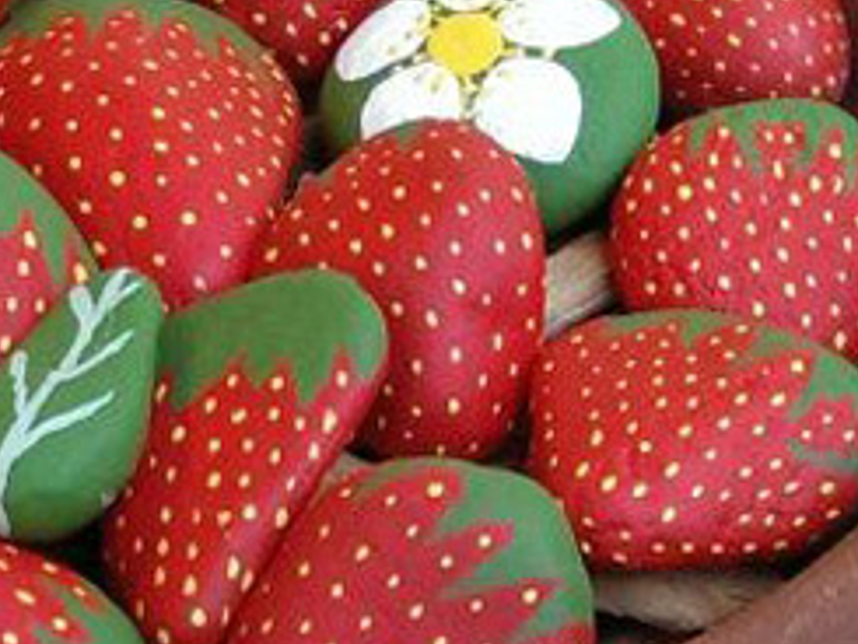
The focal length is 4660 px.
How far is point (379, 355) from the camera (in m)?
0.63
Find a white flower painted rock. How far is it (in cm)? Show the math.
Position in the image: (506, 75)
Edge pixels: (344, 43), (656, 106)
Apparent span = √((656 - 344)² + (106 - 43)²) = 318 px
Actual span ≈ 4.7 cm
Distance = focal length · actual span / apparent span = 4660 · 4.7 / 318 = 68.9 cm
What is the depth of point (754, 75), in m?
0.70
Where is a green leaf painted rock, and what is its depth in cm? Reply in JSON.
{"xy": [61, 414], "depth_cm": 62.5}
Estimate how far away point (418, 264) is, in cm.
64.9
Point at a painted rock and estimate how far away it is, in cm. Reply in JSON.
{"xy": [407, 607], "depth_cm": 60.9}
